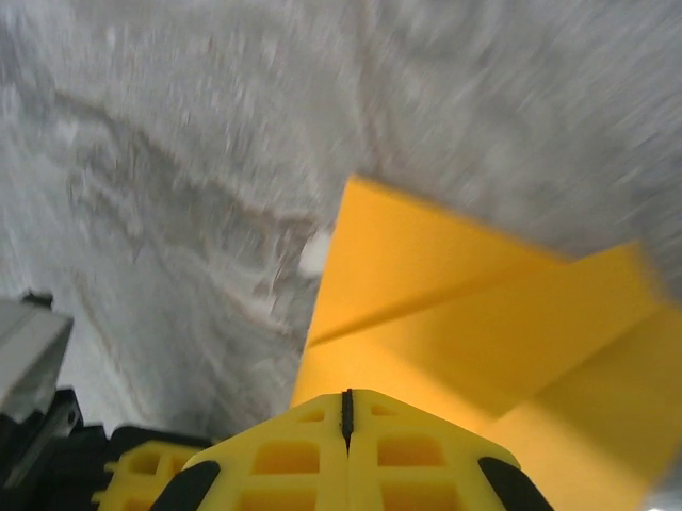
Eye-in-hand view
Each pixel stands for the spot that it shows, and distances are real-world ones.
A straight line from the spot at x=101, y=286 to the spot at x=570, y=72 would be 0.261 metres long.
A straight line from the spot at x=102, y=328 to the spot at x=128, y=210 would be 0.086 metres long.
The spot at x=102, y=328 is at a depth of 0.256 metres.
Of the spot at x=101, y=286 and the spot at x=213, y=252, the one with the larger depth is the spot at x=101, y=286.
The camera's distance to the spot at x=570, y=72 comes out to 0.087 metres.
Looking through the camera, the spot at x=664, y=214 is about 0.080 metres away.
